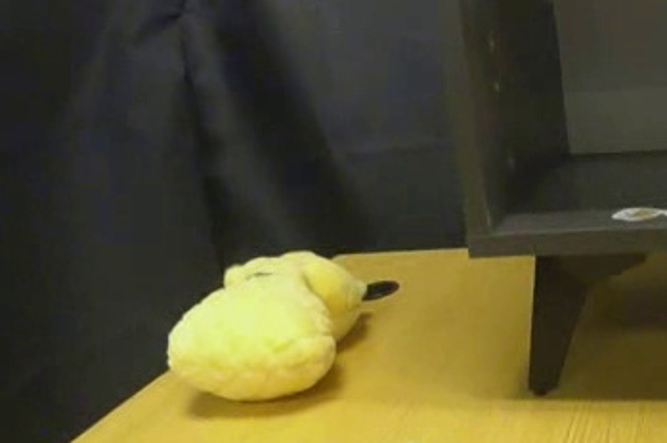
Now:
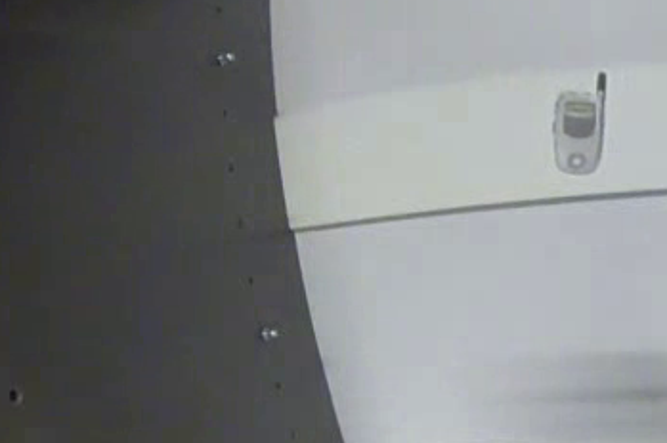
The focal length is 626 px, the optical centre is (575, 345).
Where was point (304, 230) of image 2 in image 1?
out of view
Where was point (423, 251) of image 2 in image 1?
out of view
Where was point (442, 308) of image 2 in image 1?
out of view
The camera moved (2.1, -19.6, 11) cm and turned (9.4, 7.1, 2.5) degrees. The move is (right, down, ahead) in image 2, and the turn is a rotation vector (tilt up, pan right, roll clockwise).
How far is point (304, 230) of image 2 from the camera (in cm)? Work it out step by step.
Match in image 1: out of view, so can't triangulate
Depth by eye ~ 16.7 cm
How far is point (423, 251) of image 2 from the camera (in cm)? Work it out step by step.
Match in image 1: out of view, so can't triangulate
Depth by eye ~ 16.9 cm
